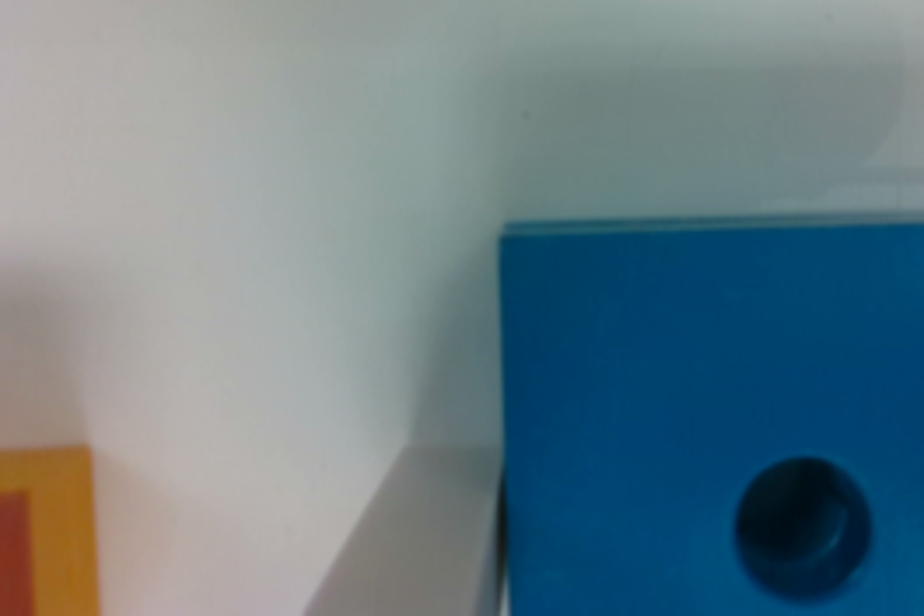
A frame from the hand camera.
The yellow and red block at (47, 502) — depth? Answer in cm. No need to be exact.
13 cm
